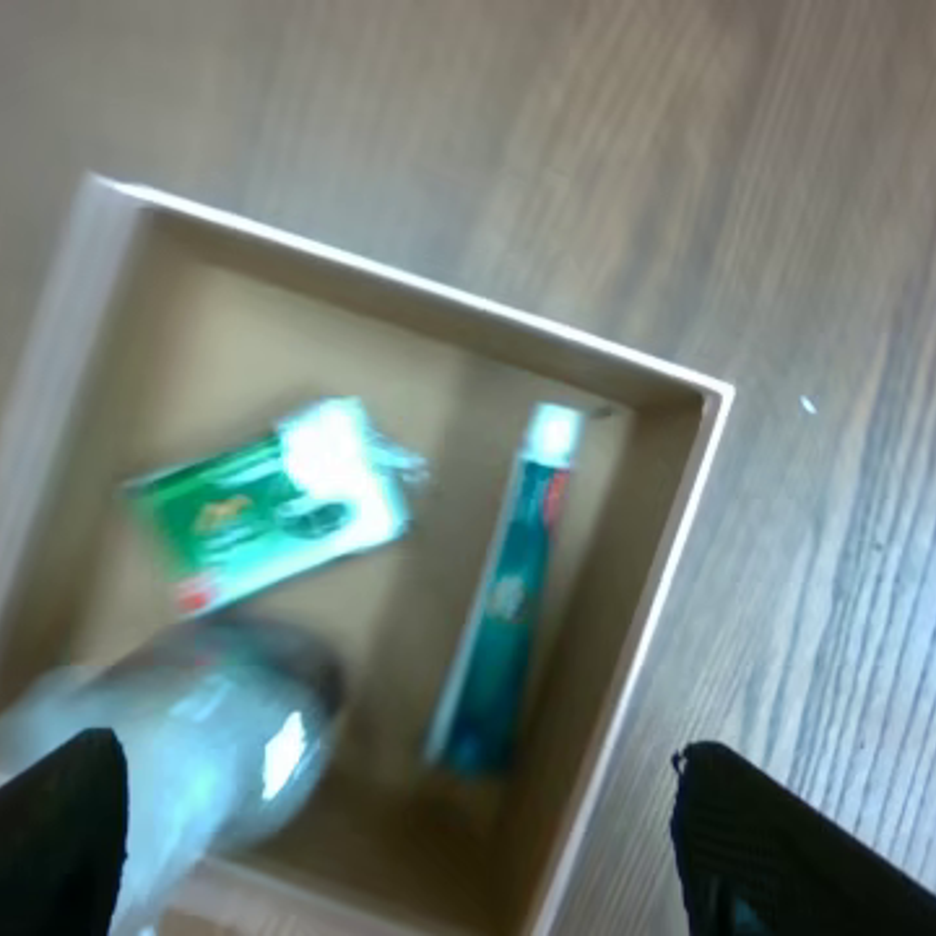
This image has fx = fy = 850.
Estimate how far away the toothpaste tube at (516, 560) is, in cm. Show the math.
Actual size ≈ 15.4 cm
Edge pixels: (463, 774), (555, 405)
Size in pixels = √((555 - 463)² + (774 - 405)²) = 380 px
Distance = focal length · actual size / size in pixels = 850 · 15.4 / 380 = 34.4 cm
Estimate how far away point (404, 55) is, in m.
0.341
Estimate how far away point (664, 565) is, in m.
0.243
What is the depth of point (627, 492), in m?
0.316
